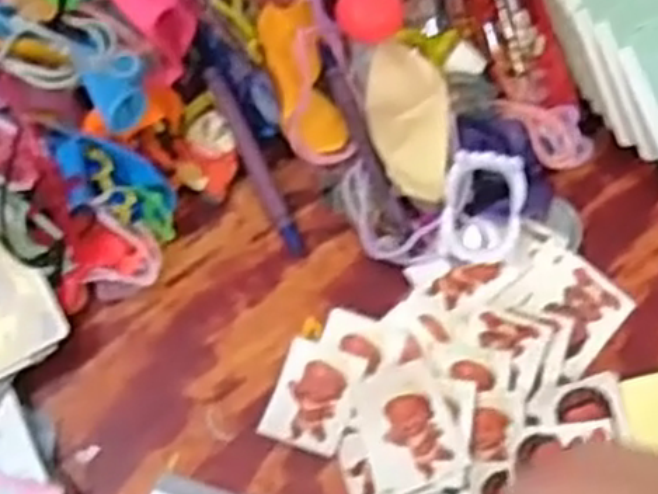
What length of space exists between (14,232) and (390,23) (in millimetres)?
166

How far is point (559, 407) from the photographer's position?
378 mm

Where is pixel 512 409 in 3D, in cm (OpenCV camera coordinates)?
(6.9, 6.1, 38.3)

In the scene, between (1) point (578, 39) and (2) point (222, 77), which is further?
(2) point (222, 77)

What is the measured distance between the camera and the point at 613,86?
38.3 cm

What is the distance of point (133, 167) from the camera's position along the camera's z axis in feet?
1.314

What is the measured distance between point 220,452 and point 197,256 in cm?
7.9

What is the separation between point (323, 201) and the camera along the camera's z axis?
0.424 meters

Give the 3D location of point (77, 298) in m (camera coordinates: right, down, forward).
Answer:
(-0.099, 0.020, 0.415)

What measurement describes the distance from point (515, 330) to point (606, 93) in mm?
98

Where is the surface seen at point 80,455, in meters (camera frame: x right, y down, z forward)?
(-0.093, 0.078, 0.397)

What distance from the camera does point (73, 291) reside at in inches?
16.31

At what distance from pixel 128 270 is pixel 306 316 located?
0.072 metres

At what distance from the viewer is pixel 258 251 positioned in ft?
1.368

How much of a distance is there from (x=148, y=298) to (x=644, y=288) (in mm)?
197

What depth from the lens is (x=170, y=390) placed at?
402 mm

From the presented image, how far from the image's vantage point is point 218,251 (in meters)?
0.418

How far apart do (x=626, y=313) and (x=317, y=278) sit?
122 millimetres

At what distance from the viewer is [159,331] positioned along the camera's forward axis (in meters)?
0.410
